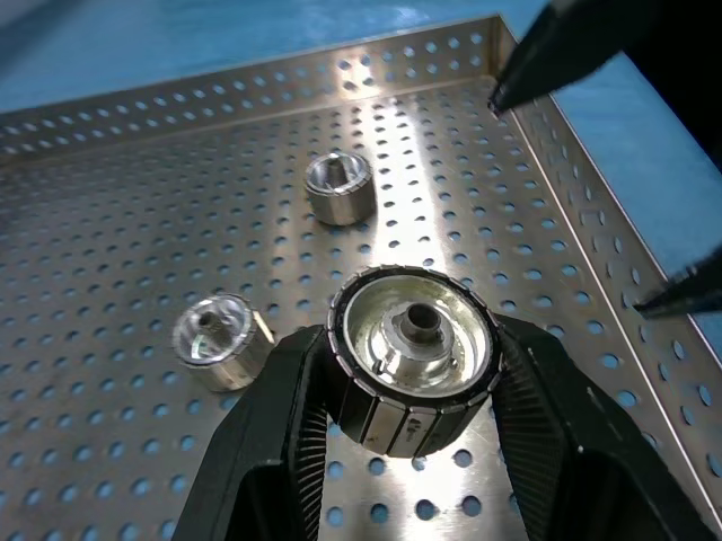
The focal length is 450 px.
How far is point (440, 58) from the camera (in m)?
0.325
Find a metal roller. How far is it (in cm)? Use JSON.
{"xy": [414, 361], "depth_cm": 8.3}
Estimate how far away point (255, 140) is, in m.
0.337
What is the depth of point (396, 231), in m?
0.253
